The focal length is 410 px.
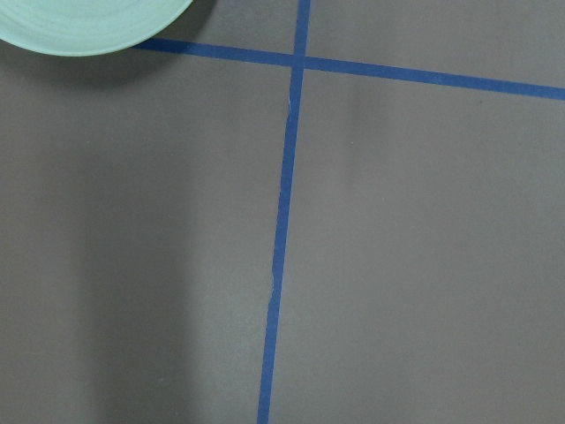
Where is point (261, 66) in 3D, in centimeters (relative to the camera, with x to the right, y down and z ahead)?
(-1.8, -12.5, 35.3)

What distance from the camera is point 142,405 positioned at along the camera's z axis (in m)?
0.368

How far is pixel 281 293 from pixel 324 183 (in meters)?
0.108

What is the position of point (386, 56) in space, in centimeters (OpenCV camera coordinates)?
(9.2, -13.7, 36.2)

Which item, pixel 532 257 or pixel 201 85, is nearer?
pixel 201 85

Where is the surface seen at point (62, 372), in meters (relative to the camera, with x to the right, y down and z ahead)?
(-0.195, 0.143, 0.359)

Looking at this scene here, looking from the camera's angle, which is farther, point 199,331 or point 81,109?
point 199,331

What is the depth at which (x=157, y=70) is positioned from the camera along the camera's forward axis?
34.5 cm

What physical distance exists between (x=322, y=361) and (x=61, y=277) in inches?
9.65

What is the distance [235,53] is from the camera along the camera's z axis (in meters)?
0.349

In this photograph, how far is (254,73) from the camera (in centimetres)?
35.2

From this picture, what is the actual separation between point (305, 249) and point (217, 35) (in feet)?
0.659

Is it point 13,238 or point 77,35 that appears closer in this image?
point 77,35

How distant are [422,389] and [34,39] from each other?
453mm

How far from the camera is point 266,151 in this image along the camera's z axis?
359 mm

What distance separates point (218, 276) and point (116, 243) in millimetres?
93

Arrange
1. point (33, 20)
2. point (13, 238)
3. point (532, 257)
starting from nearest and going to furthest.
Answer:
1. point (33, 20)
2. point (13, 238)
3. point (532, 257)

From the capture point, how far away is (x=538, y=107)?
37.9cm

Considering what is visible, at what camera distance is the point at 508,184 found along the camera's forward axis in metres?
0.382

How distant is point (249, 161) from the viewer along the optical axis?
1.176 feet

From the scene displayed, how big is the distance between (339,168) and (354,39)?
11.3cm

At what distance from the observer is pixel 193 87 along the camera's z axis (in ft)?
1.144

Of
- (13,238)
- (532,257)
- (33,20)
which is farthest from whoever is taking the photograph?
(532,257)
